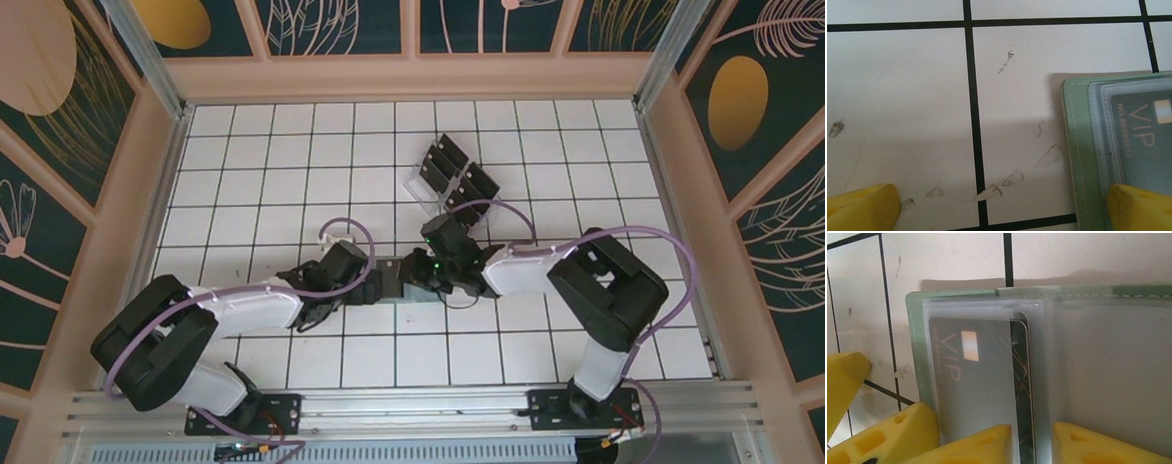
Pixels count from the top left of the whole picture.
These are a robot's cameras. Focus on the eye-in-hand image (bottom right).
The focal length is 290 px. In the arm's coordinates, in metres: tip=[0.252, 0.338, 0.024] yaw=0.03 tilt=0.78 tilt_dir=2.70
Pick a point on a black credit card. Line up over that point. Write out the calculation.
Black credit card: pixel (974, 372)
Going straight down, the gripper lands at: (1048, 429)
Gap right in the picture: about -0.034 m
Gap up in the picture: about 0.015 m
Picture right, in the arm's axes = (cos(yaw), sin(yaw)) = (cos(0.03), sin(0.03)) = (1.000, 0.030)
Picture up, in the arm's axes = (-sin(yaw), cos(yaw)) = (-0.030, 1.000)
Move = gap right * picture right + gap up * picture up = -0.034 * (1.000, 0.030) + 0.015 * (-0.030, 1.000) = (-0.034, 0.014) m
Target = tip + move = (0.252, 0.338) + (-0.034, 0.014) = (0.218, 0.352) m
Distance to move = sqrt((-0.034)^2 + 0.014^2) = 0.037 m
Already lined up (within 0.02 m)? 0.037 >= 0.02, so no
